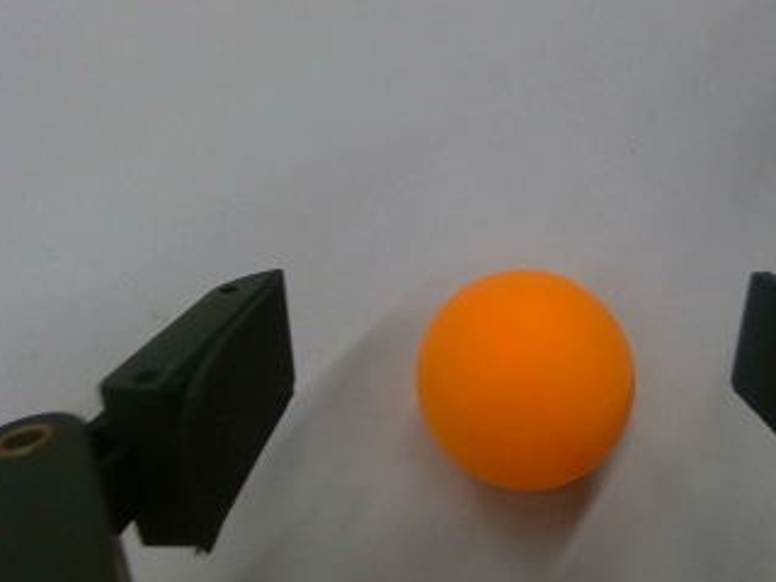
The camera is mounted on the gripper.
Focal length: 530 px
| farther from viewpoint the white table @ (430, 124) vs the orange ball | The white table. |
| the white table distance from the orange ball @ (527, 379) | 10.4 centimetres. |
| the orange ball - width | 3.9 centimetres. |
